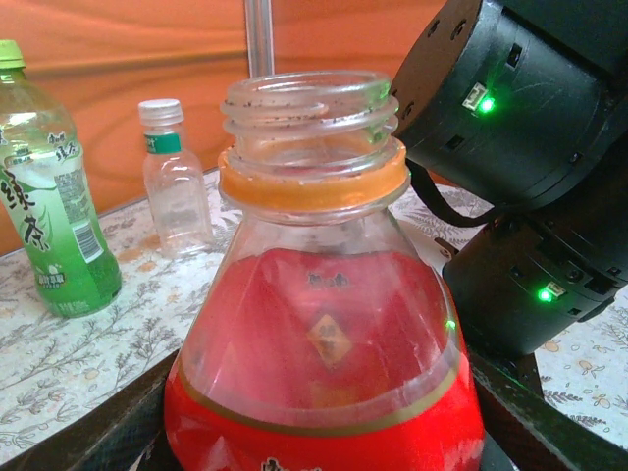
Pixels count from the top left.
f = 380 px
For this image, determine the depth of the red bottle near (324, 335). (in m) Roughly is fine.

0.06 m.

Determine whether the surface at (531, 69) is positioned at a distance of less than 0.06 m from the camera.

No.

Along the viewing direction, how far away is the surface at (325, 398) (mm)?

Its depth is about 60 mm.

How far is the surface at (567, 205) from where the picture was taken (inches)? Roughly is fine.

It's roughly 6 in from the lens.

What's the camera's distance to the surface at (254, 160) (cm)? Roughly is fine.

Looks like 7 cm.

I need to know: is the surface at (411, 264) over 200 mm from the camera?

No.

